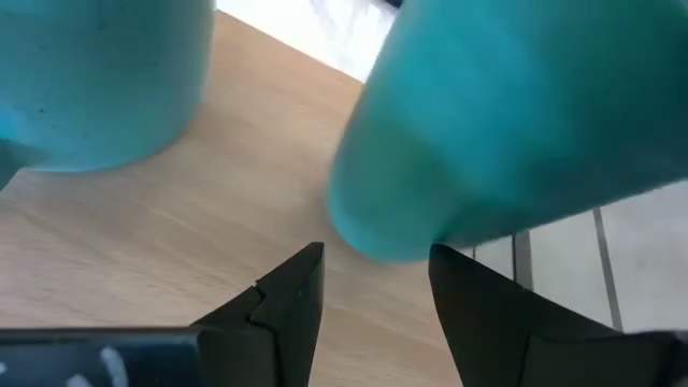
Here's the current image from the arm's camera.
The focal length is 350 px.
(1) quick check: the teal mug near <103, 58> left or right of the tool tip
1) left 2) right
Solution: 1
